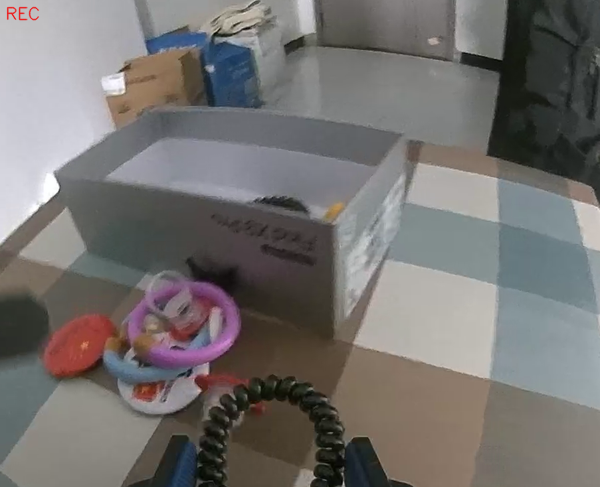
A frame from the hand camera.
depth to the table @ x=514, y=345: 17.3 centimeters
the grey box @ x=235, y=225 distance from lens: 16.9 centimeters
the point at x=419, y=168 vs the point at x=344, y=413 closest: the point at x=344, y=413
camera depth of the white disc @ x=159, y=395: 15.8 centimeters
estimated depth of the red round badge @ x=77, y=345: 18.1 centimeters
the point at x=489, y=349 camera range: 17.3 centimeters
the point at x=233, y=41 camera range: 139.3 centimeters
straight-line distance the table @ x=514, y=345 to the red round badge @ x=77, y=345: 21.6 centimeters
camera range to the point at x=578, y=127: 37.9 centimeters
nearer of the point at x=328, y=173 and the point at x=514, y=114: the point at x=328, y=173
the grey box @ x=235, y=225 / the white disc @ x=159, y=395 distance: 7.9 centimeters
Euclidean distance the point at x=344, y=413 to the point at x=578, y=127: 43.2 centimeters
